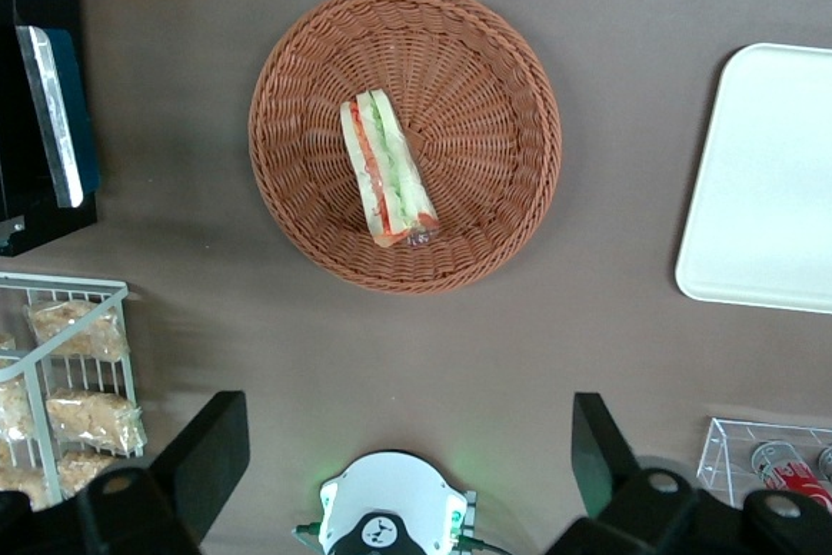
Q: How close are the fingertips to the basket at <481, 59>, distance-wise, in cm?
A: Something like 42.0 cm.
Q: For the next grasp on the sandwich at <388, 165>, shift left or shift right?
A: Going by the photo, left.
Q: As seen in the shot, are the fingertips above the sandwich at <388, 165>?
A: No.
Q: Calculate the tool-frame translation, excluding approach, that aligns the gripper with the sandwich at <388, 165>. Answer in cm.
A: Shift 4.5 cm left and 4.8 cm up.
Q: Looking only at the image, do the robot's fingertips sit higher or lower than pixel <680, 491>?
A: The robot's fingertips are higher in the image.
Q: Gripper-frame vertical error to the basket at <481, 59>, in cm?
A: Go 14.5 cm up.
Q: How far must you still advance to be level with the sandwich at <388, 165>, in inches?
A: 13.3 in from the fingertips.
